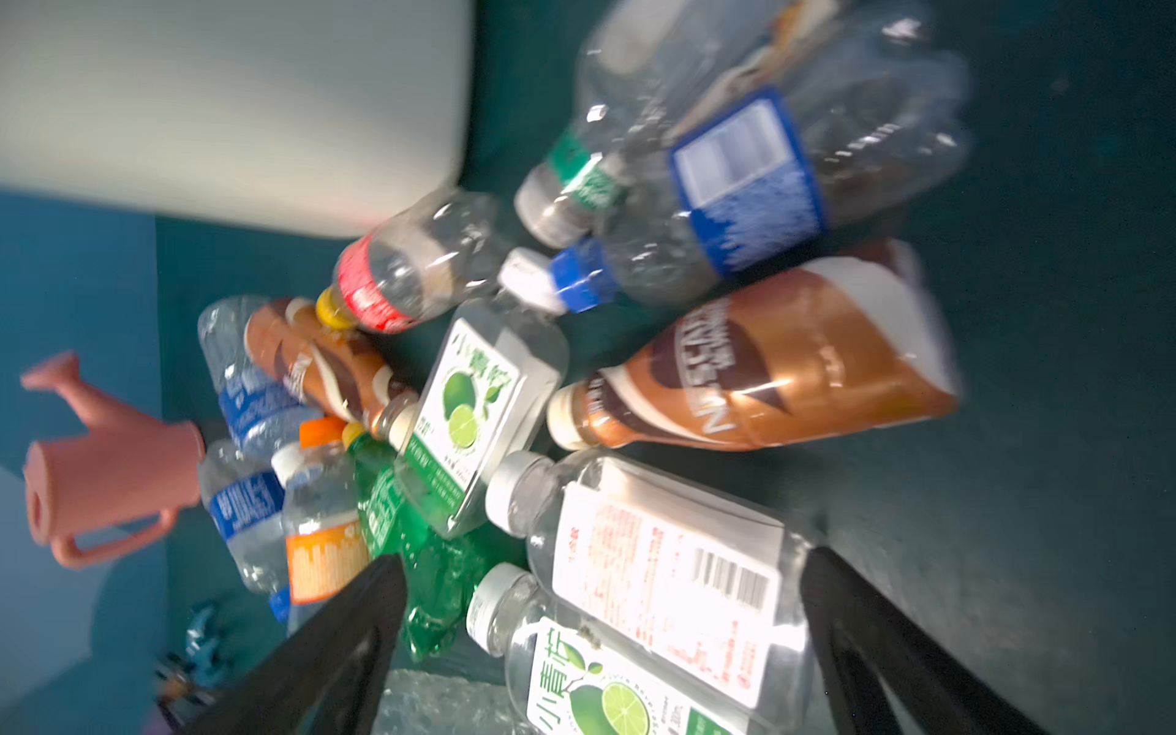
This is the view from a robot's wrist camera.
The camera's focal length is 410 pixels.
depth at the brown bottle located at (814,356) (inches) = 4.9
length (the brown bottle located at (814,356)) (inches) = 6.2
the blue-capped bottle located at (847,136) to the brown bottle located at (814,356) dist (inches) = 2.6
